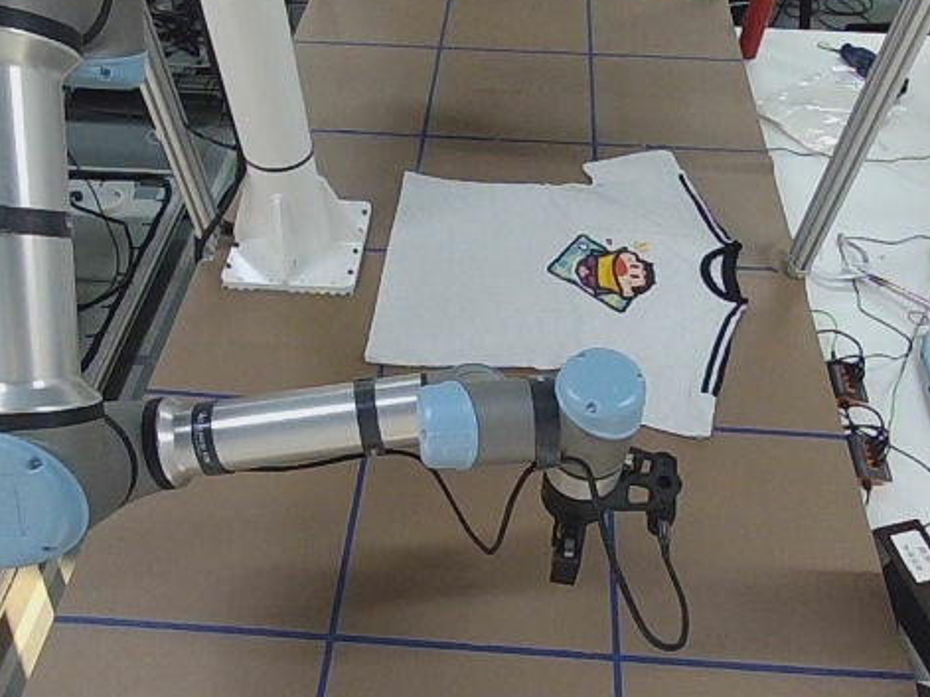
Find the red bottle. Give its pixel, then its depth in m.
(761, 2), 1.996 m
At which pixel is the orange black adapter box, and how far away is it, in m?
(846, 376), 1.383 m
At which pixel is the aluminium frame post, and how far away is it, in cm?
(913, 10), 102.5 cm
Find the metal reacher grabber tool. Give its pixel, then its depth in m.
(853, 259), 1.620 m
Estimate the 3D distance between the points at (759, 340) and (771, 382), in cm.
9.9
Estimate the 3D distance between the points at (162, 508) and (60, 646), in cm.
23.6
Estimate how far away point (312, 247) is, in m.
1.438
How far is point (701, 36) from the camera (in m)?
1.991
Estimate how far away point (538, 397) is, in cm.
61.3
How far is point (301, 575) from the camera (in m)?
1.075
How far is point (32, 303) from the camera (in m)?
0.570
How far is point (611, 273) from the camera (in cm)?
144.6
